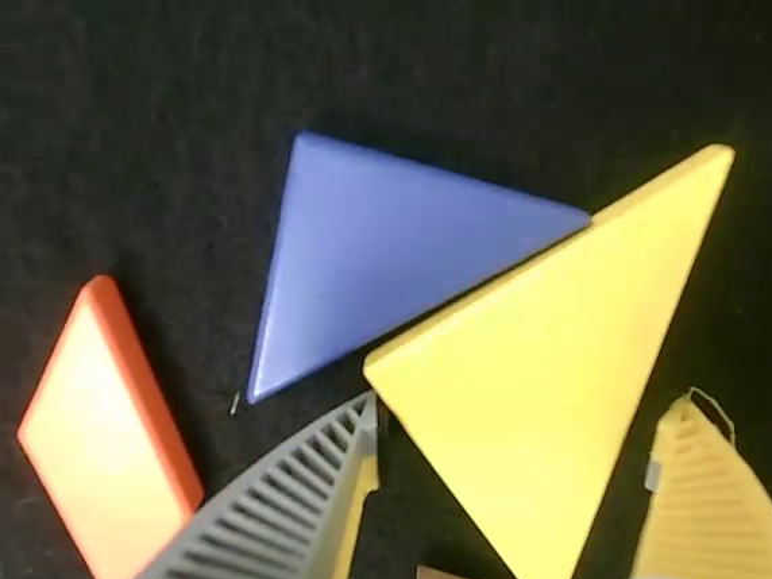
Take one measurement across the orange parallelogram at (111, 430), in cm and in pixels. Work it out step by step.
Physical span ≈ 2.8 cm
Edges: (32, 464), (168, 406)
Apparent span = √((168 - 32)² + (464 - 406)²) = 148 px
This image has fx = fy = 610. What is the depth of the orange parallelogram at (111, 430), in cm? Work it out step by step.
Depth = focal length × physical span / apparent span = 610 × 2.8 / 148 = 11.5 cm
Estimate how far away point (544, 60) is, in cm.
10.1
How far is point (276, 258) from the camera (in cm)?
10.2
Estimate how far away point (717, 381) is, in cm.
11.9
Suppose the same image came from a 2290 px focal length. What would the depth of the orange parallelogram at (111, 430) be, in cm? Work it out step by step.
Depth = focal length × physical span / apparent span = 2290 × 2.8 / 148 = 43.3 cm
